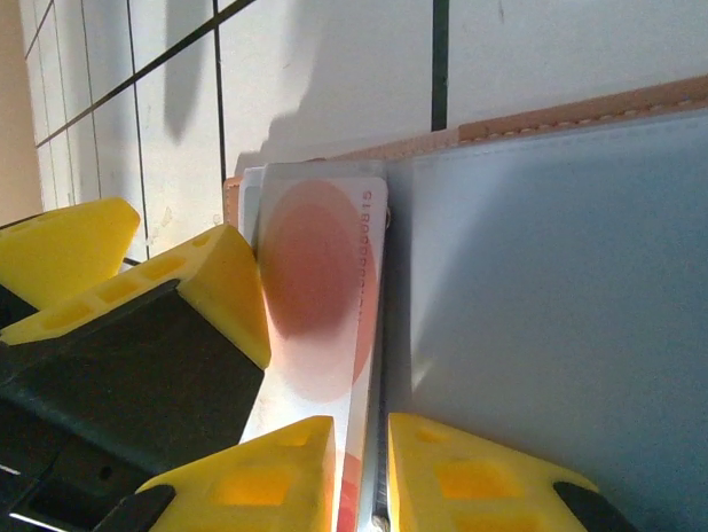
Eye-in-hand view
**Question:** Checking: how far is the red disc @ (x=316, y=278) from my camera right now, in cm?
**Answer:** 10.7cm from the camera.

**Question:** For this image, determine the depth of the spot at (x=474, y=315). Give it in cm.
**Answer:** I'd say 8.1cm.

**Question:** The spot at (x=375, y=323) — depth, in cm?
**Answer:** Estimated at 9.4cm.

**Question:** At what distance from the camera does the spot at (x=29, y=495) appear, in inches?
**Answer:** Maybe 3.5in.

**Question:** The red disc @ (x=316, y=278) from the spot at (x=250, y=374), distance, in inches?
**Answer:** approx 1.2in

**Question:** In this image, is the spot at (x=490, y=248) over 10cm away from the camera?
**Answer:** No.

